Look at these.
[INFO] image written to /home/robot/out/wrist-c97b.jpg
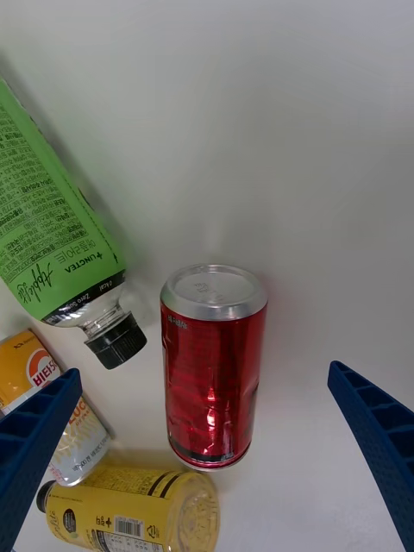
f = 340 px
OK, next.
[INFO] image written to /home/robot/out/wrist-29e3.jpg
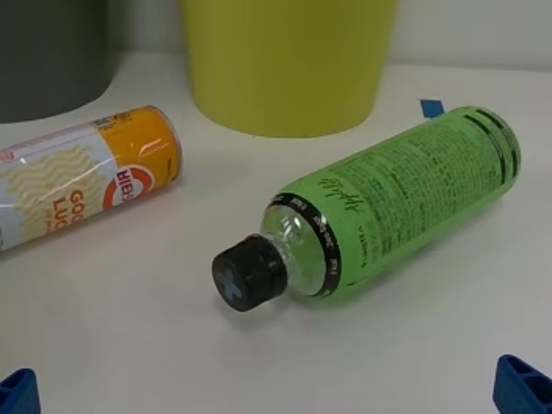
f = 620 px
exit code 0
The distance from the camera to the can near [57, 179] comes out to 34 cm.
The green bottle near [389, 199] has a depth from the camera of 31 cm.
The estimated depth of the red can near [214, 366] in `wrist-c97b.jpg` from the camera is 15 cm.
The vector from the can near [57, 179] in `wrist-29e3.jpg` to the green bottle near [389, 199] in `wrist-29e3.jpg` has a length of 18 cm.
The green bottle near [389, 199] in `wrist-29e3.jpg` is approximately 6 cm in width.
